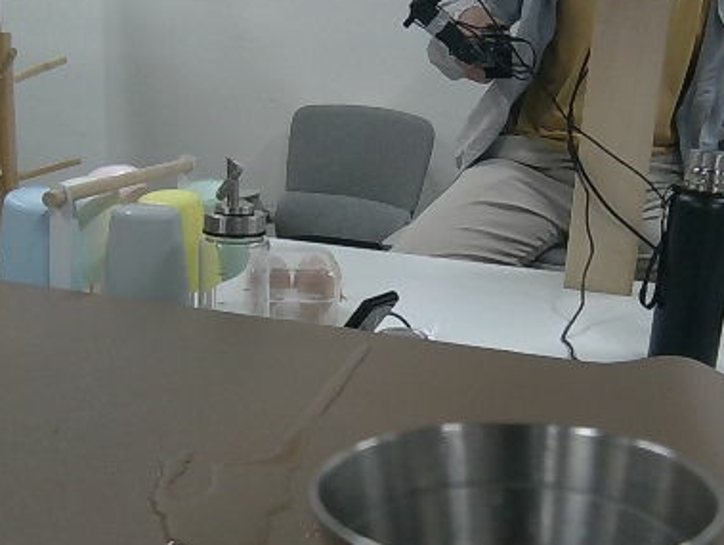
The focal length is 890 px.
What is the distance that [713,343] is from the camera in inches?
35.12

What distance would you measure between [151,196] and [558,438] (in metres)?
0.611

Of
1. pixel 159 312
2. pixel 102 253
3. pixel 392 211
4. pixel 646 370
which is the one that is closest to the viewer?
pixel 646 370

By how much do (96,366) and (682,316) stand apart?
0.586 m

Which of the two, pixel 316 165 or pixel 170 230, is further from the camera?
pixel 316 165

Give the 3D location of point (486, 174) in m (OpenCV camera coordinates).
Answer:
(0.218, -0.171, 1.551)

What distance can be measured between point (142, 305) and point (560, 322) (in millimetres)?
545

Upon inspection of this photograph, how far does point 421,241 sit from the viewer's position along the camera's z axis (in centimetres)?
146.7

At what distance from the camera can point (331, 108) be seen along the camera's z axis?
2.484 meters

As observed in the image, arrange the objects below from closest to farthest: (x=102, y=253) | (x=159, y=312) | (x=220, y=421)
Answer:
(x=220, y=421)
(x=159, y=312)
(x=102, y=253)

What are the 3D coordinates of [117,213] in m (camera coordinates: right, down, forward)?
(-0.201, -0.049, 0.751)

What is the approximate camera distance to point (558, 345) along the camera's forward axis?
97.4 centimetres

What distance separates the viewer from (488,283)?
3.979ft

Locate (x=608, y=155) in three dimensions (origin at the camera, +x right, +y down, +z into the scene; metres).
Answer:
(0.326, -0.154, 1.160)

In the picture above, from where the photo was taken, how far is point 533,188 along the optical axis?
152.4 centimetres

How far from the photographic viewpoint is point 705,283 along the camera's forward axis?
0.871m

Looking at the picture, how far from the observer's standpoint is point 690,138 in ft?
4.934

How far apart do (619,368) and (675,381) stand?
0.040 metres

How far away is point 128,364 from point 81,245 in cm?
25.5

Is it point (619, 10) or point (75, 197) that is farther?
point (619, 10)

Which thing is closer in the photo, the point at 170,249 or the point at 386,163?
the point at 170,249

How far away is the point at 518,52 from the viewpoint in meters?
1.537

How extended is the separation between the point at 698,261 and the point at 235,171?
0.461m
